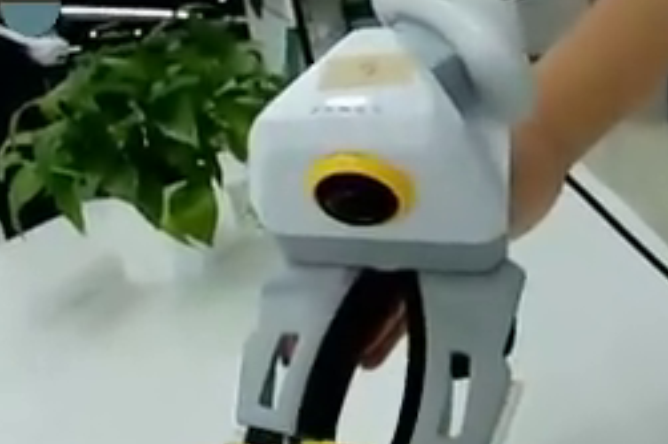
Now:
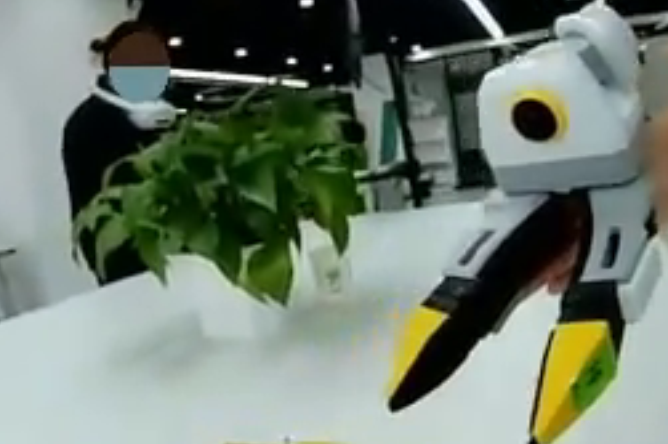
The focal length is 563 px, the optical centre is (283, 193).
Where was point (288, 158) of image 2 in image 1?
[206, 90]
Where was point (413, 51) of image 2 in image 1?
out of view
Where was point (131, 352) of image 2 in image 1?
[55, 306]
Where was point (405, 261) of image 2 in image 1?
hidden
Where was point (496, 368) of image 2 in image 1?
hidden
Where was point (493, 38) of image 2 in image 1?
out of view
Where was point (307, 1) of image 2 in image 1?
out of view
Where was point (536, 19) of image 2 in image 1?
out of view
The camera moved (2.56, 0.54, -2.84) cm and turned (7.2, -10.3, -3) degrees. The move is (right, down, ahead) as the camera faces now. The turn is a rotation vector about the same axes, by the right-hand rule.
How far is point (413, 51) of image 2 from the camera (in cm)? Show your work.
In image 1: out of view, so can't triangulate
Depth by eye ≈ 528.8 cm
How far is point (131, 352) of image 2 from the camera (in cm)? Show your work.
In image 1: (55, 306)
Lens distortion: too large to triangulate
Depth by eye ≈ 73.5 cm
